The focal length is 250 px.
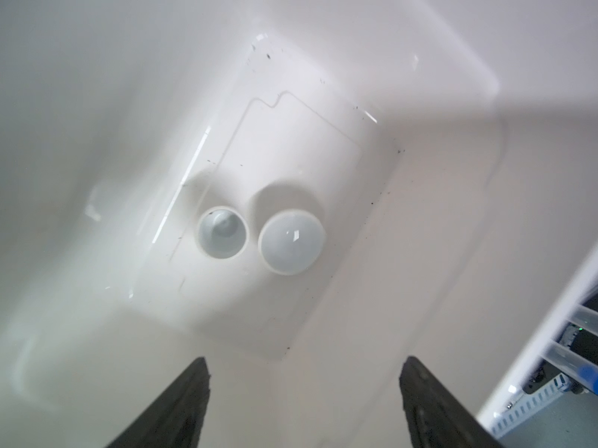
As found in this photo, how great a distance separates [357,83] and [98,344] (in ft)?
0.98

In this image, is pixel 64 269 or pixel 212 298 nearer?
pixel 64 269

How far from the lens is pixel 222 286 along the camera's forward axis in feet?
0.86

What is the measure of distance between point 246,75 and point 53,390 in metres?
0.26

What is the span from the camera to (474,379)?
0.13 meters

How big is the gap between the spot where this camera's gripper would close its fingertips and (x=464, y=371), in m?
0.10

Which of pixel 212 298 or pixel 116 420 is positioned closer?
pixel 116 420

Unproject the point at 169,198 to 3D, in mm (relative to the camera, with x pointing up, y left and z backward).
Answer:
(22, 122, -239)

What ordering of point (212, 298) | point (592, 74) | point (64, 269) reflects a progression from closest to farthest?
point (592, 74) → point (64, 269) → point (212, 298)

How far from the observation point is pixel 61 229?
0.12 meters

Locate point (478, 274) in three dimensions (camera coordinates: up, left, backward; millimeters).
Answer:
(-29, -109, -149)

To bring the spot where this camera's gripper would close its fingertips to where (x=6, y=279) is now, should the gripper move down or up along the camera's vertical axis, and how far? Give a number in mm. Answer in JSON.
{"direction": "up", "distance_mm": 31}

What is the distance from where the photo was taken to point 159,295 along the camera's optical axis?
0.834 ft

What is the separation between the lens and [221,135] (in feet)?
0.77

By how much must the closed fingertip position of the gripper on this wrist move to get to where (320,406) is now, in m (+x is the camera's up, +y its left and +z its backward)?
(-0.096, -0.018, -0.121)

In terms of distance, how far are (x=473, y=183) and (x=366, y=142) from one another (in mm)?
110

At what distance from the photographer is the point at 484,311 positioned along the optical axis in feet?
0.45

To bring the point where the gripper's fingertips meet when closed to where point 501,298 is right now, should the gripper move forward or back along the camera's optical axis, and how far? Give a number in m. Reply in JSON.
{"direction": "forward", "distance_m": 0.040}

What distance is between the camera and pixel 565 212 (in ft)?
0.41

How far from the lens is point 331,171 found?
0.850ft

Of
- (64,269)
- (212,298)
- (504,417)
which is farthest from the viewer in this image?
(504,417)

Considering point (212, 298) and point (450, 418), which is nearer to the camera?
point (450, 418)

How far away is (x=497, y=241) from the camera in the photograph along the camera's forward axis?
0.15 m

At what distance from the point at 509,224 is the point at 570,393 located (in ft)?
1.54

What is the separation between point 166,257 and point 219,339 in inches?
3.97

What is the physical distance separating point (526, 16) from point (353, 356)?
223mm

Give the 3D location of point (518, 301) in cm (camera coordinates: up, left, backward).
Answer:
(-3.7, -11.3, -12.5)
